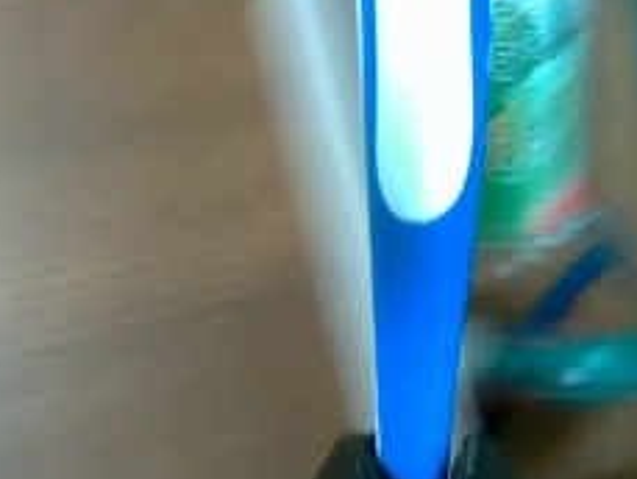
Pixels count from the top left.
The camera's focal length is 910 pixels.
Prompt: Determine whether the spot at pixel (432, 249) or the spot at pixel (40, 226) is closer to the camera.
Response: the spot at pixel (432, 249)

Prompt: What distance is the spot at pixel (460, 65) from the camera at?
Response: 66 millimeters

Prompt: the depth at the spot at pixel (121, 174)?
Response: 285 millimeters

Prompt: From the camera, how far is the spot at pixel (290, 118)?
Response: 291 millimeters

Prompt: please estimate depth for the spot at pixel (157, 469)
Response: 285 millimeters

